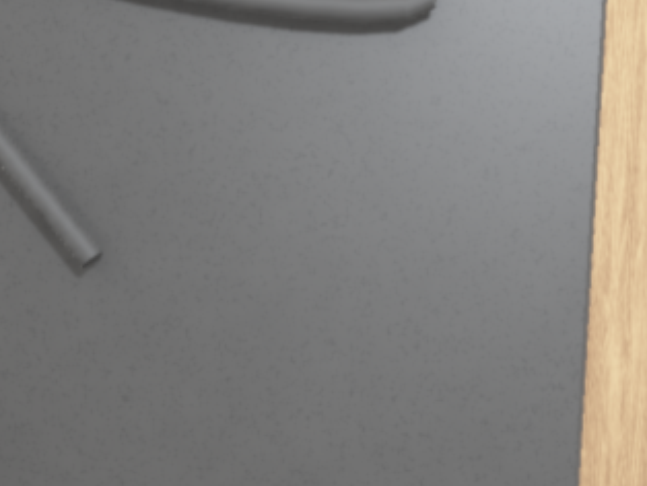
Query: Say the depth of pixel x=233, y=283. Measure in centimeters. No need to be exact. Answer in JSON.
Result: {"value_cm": 23}
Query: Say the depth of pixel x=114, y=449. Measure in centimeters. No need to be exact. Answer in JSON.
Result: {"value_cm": 23}
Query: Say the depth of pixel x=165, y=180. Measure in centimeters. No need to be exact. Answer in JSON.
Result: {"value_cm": 24}
